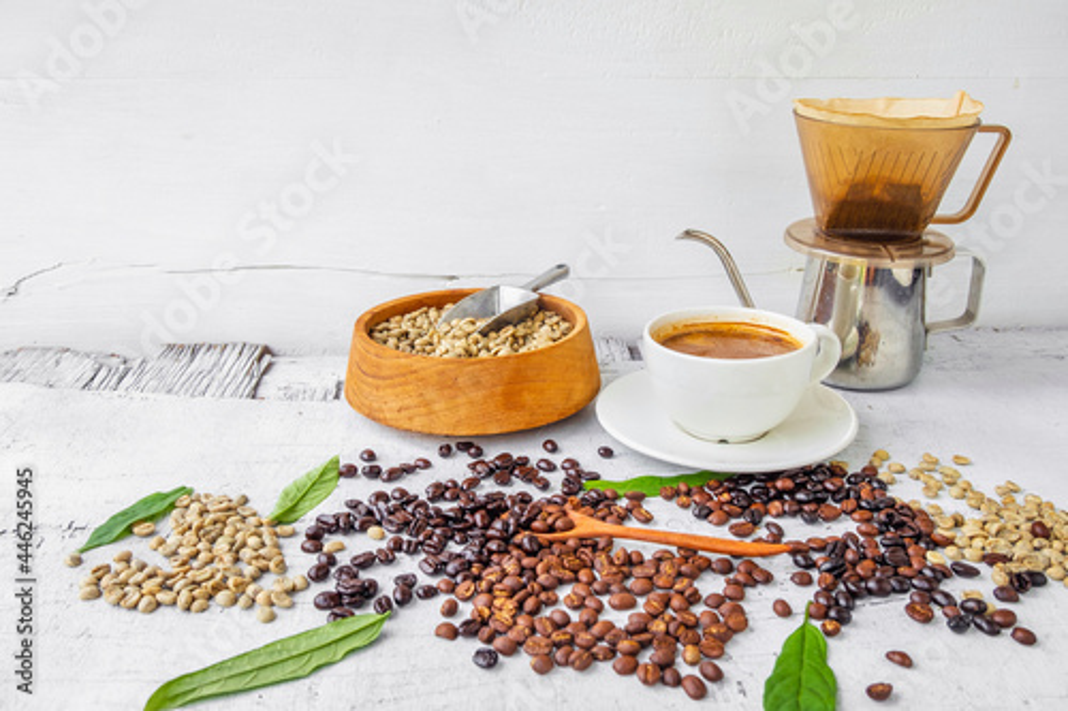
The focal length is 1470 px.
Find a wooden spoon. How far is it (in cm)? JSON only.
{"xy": [665, 539], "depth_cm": 78.6}
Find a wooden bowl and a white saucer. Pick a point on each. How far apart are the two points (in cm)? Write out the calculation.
Wooden bowl: at (470, 378), depth ≈ 87.5 cm
White saucer: at (746, 457), depth ≈ 84.9 cm
Difference across the image ≈ 16.6 cm
Depth difference = 87.5 - 84.9 = 2.6 cm
Total distance = √(difference across the image² + depth difference²) = √(16.6² + 2.6²) = 16.8 cm
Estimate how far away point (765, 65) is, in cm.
100.4
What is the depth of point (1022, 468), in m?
0.866
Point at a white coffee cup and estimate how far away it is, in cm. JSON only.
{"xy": [735, 378], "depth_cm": 83.6}
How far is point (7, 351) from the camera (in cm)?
107.0
